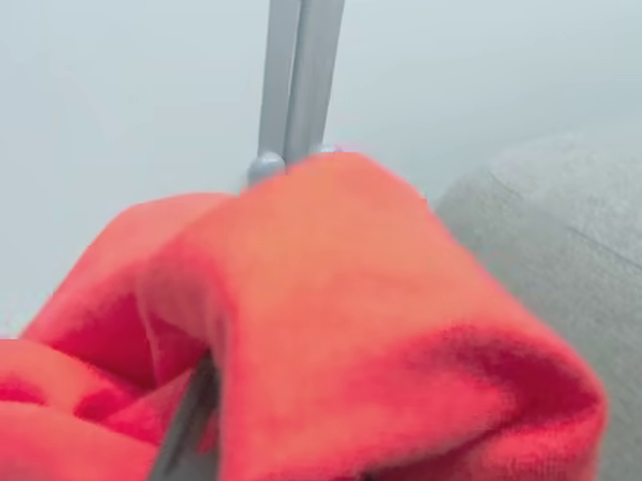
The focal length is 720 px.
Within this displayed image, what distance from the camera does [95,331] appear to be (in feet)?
0.373

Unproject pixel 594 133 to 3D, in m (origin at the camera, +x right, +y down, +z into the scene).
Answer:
(0.201, -0.078, 0.566)

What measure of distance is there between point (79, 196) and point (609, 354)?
446mm

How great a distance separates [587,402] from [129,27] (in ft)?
1.888

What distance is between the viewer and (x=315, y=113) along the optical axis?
2.442 ft

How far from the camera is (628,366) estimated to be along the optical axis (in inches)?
16.37

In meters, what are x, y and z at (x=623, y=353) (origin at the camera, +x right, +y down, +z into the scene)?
(0.171, 0.064, 0.420)

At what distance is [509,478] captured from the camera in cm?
7.9

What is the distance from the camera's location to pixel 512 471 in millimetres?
79

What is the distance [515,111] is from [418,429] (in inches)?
35.31

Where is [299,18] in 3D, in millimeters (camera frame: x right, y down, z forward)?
(-21, -204, 689)

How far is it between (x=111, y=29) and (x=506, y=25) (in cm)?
45.6

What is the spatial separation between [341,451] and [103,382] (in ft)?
0.192

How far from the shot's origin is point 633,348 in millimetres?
416

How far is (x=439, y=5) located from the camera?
771 millimetres

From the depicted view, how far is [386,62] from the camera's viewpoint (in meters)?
0.766

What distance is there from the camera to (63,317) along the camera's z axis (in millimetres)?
119
